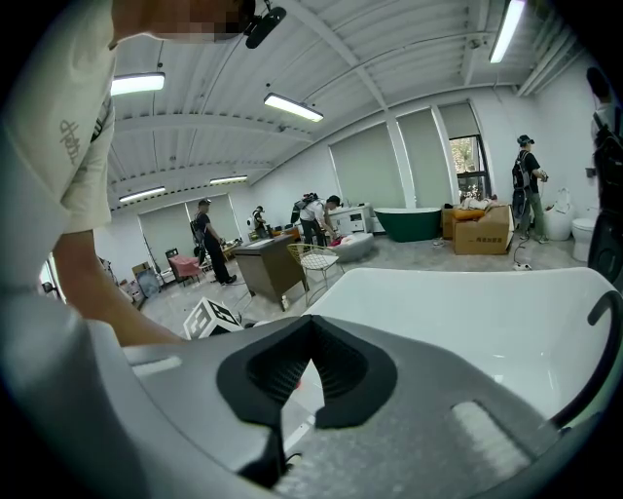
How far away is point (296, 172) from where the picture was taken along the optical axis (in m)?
3.949

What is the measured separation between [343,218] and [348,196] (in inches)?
27.90

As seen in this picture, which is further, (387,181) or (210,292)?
(387,181)

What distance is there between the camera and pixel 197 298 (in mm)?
2279

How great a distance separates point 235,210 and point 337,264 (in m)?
4.244

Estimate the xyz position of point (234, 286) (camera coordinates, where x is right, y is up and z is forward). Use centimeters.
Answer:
(-146.8, -72.9, 252.2)

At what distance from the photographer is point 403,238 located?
238.6 cm

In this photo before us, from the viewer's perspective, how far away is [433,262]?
1555 millimetres

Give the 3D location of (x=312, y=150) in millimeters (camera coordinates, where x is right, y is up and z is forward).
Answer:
(3, 2507, 3451)

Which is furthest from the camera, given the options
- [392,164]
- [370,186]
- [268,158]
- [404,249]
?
[268,158]

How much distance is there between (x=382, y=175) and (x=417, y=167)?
2.444 feet

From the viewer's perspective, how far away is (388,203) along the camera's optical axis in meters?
2.953

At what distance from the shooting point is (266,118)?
2050mm

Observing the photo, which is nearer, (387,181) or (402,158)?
(402,158)

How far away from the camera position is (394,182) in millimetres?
2733

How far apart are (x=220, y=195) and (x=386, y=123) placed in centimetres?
527.0

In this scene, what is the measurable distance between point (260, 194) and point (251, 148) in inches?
85.35

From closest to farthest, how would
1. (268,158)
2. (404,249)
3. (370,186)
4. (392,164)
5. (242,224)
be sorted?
(404,249)
(392,164)
(370,186)
(268,158)
(242,224)

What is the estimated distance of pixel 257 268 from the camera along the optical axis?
148.3 centimetres

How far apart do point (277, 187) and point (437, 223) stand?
433.8cm

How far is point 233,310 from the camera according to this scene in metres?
1.723

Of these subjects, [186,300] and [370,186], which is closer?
[186,300]

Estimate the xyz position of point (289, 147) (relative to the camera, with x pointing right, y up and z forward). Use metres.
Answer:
(-0.627, 2.680, 3.531)
